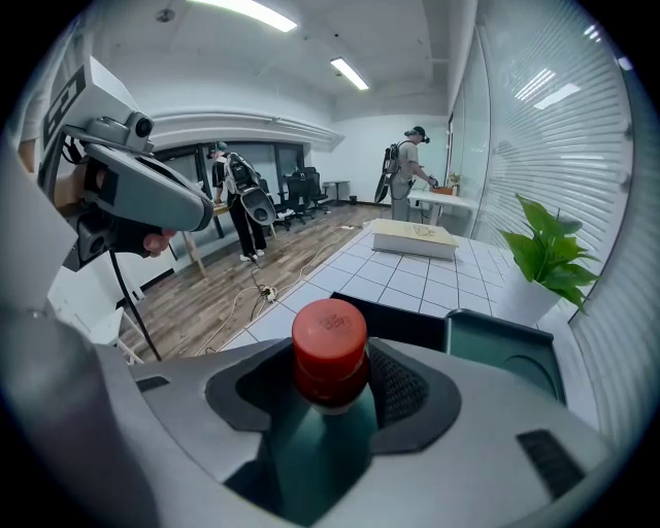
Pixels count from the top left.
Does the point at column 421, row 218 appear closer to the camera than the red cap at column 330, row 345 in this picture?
nope

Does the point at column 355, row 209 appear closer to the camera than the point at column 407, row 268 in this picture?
nope

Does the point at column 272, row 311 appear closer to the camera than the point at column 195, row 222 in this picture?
nope

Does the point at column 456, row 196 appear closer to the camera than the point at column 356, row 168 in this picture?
yep

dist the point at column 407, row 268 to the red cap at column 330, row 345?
Straight line: 0.310 m.

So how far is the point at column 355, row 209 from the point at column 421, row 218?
Close to 2.124 m.

